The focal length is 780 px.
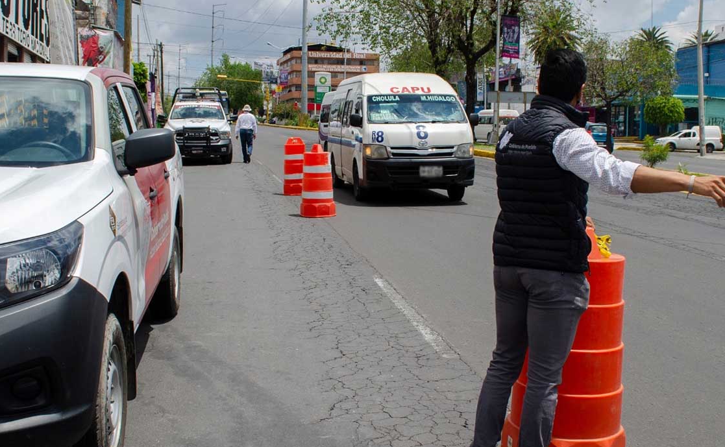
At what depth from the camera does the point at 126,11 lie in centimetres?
3027

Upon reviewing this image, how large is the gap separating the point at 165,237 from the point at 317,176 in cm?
689

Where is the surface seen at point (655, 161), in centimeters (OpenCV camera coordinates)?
(768, -162, 2050)

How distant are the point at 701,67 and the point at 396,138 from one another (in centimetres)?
2964

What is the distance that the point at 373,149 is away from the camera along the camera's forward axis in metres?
13.6

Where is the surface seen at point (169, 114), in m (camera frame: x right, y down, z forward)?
(-6.20, -3.51, 25.01)

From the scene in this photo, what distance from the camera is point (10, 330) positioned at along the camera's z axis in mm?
2676

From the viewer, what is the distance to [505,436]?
3672 mm

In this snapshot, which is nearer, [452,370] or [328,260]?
[452,370]

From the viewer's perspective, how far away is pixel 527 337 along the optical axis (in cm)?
356

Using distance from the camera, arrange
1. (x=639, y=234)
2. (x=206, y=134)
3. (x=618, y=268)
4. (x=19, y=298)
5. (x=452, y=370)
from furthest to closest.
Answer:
1. (x=206, y=134)
2. (x=639, y=234)
3. (x=452, y=370)
4. (x=618, y=268)
5. (x=19, y=298)

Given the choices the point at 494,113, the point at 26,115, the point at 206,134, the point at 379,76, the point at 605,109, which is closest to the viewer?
the point at 26,115

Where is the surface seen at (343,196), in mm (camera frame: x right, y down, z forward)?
(-379, -535, 15666)

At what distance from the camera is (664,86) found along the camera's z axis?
56.3 metres

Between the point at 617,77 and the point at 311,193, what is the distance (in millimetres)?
52194

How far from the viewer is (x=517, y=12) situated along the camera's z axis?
3892 cm

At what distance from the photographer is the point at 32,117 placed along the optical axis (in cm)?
419

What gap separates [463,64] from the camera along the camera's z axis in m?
42.0

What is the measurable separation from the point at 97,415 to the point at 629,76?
60.4m

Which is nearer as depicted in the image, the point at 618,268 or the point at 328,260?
the point at 618,268

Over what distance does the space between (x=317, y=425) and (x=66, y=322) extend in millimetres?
1827

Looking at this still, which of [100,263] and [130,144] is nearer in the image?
[100,263]

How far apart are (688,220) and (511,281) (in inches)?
417
